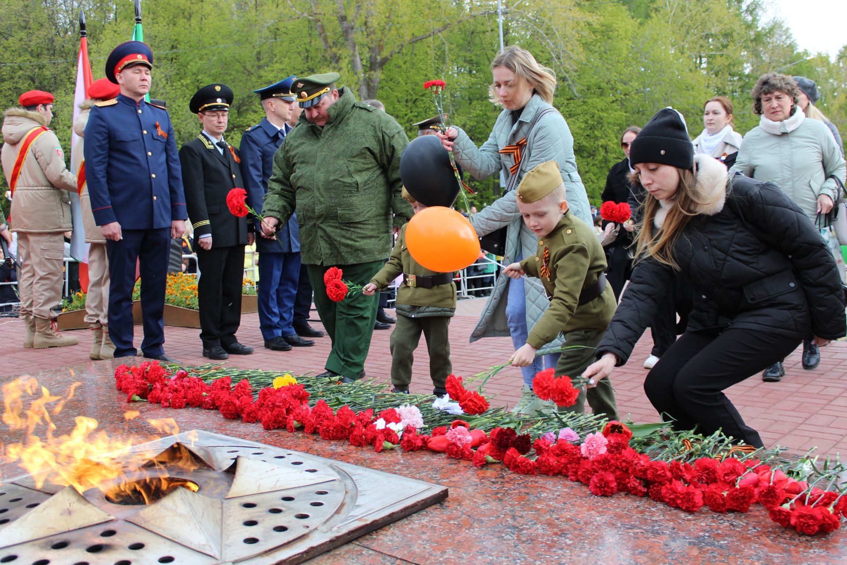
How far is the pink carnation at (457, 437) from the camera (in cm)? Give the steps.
Opposite edges: (445, 436), (472, 436)
Physical span: about 10.4 cm
Apparent span = 472 - 445 = 27 px
Focal length: about 760 px
Distance from the camera = focal length * physical span / apparent span = 760 * 10.4 / 27 = 292.7 cm
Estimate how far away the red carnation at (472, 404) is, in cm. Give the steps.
Opposite edges: (459, 404), (489, 404)
Physical span: about 11.7 cm
Apparent span = 489 - 459 = 30 px
Distance from the camera = focal length * physical span / apparent span = 760 * 11.7 / 30 = 296.4 cm
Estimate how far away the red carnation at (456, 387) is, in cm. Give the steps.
Opposite edges: (449, 374), (459, 400)
Physical span: about 11.0 cm
Apparent span = sqrt((459 - 449)^2 + (400 - 374)^2) = 28 px
Distance from the camera = focal length * physical span / apparent span = 760 * 11.0 / 28 = 298.6 cm
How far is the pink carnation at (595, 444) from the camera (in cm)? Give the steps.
Opposite edges: (580, 444), (607, 444)
Physical span: about 9.6 cm
Apparent span = 607 - 580 = 27 px
Distance from the camera = focal length * physical span / apparent span = 760 * 9.6 / 27 = 270.2 cm
